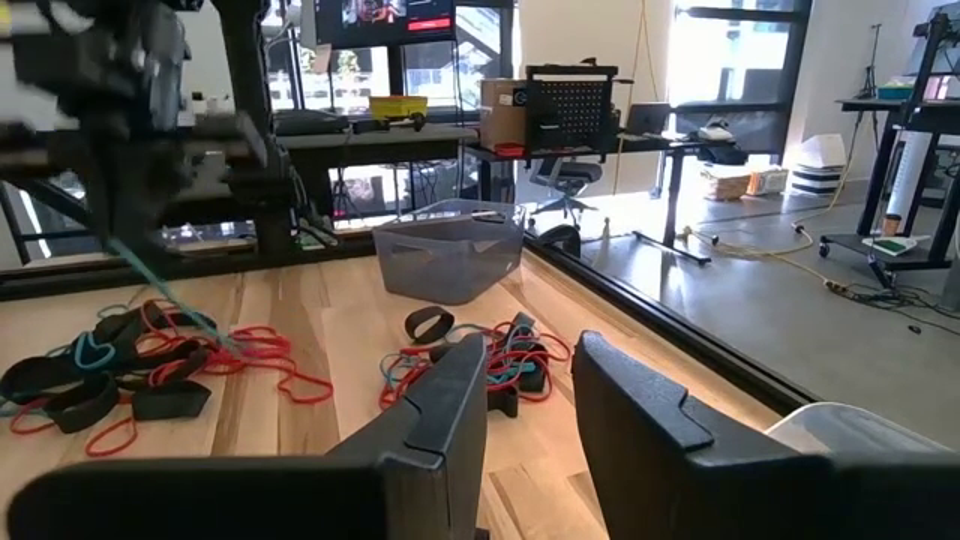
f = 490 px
from the fingertips, is the grey basket located at (447, 248) under 8 in away

No

